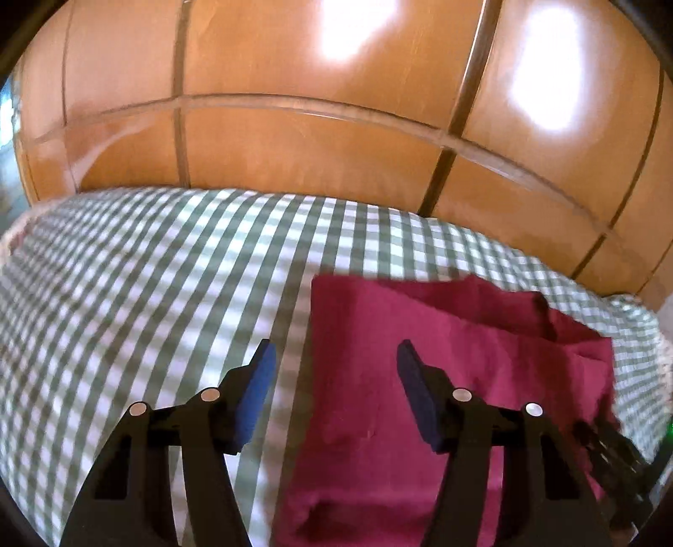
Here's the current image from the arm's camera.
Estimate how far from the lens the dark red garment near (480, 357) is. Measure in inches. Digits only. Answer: 7.1
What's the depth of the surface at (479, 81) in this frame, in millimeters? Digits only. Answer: 204
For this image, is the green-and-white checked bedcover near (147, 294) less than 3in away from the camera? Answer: No.
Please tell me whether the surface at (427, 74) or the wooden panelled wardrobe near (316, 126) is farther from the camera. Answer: wooden panelled wardrobe near (316, 126)
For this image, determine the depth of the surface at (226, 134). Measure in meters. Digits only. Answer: 0.293
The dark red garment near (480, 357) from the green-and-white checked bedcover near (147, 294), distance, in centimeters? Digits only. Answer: 30.1
